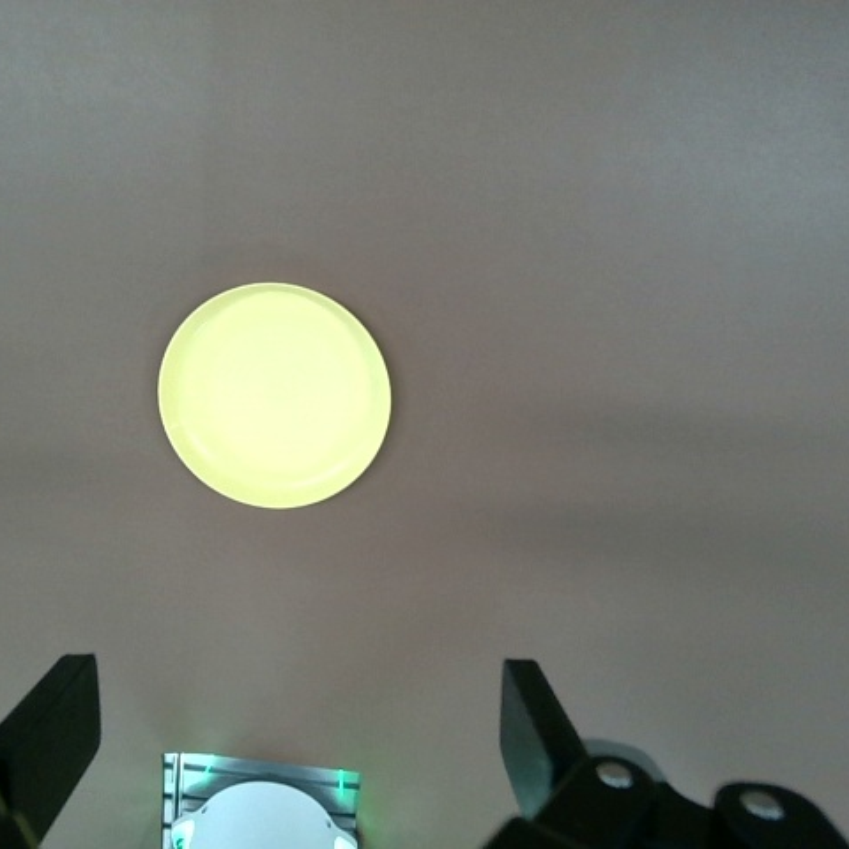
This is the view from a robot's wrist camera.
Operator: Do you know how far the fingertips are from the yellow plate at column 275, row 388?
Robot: 40.7 cm
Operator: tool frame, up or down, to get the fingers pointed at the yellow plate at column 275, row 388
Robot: up
